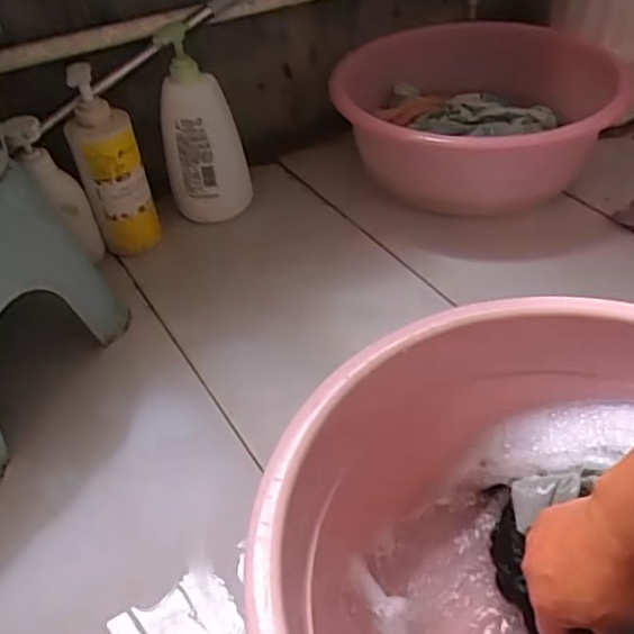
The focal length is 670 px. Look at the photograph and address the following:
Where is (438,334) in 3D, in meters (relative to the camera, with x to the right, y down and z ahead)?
(0.095, 0.014, 0.522)

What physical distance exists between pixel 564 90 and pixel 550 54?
7.7cm

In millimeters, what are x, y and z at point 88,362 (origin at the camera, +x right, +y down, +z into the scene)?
(-257, 51, 753)

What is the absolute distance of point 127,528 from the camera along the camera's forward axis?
0.614m

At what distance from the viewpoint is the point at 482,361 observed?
54.3cm

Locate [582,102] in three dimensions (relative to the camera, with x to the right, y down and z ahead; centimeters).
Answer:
(42.4, -34.2, 106.8)

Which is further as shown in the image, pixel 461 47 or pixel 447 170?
pixel 461 47

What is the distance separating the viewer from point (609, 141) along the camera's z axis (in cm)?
98.8

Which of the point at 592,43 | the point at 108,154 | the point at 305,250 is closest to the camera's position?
the point at 108,154

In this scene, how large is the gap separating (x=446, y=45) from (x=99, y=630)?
905 mm

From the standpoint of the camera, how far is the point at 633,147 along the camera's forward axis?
98.3 centimetres

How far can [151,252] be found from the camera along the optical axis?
0.872 m

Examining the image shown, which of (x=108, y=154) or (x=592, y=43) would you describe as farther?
(x=592, y=43)

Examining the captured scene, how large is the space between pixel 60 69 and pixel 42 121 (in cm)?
7.1

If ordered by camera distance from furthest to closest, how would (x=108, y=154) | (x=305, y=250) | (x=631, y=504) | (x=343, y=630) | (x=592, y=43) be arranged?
1. (x=592, y=43)
2. (x=305, y=250)
3. (x=108, y=154)
4. (x=343, y=630)
5. (x=631, y=504)

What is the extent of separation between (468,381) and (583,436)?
97mm

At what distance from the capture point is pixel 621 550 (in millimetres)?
393

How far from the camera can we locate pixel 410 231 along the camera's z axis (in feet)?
2.857

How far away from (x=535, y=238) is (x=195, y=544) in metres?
0.544

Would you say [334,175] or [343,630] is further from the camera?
[334,175]

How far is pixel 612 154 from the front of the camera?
0.971 metres

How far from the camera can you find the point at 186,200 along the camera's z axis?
898 mm

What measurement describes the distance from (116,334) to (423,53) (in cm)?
63.9
